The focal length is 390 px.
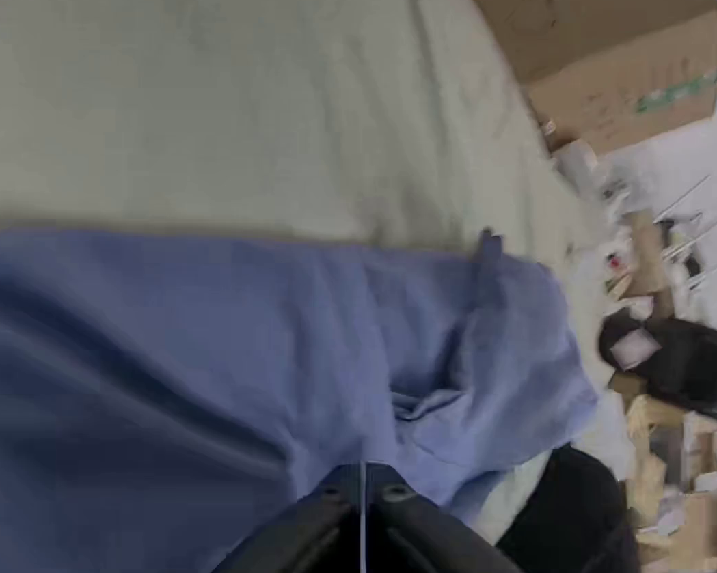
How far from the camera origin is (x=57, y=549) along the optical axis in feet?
0.233

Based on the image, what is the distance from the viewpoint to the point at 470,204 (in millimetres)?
302

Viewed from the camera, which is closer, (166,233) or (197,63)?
(166,233)

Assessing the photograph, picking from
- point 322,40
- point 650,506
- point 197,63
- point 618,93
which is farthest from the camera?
point 650,506

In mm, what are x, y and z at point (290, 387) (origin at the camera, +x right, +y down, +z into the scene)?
(-25, 37, 137)

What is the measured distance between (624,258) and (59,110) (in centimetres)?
146.4

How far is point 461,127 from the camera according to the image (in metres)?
0.335

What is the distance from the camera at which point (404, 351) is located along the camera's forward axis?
0.594ft

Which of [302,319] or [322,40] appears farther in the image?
[322,40]

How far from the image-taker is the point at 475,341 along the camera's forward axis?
191 millimetres

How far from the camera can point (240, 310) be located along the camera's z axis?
0.429 ft

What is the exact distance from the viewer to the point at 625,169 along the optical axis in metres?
1.129

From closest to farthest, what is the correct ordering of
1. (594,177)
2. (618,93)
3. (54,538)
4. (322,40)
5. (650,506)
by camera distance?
(54,538) < (322,40) < (618,93) < (594,177) < (650,506)

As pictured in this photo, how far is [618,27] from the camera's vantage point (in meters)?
0.520

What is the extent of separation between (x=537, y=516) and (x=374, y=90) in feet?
1.204

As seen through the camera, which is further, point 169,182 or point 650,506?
point 650,506

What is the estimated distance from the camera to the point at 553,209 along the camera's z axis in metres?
0.569

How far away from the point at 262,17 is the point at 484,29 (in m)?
0.631

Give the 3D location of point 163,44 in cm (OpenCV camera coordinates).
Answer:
(-8.1, -10.2, 13.0)

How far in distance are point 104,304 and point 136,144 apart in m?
0.057

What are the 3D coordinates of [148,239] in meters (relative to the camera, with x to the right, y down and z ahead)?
(-0.067, -0.016, 0.113)

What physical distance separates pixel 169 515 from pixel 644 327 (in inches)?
9.68

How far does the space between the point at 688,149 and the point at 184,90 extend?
6.987 ft
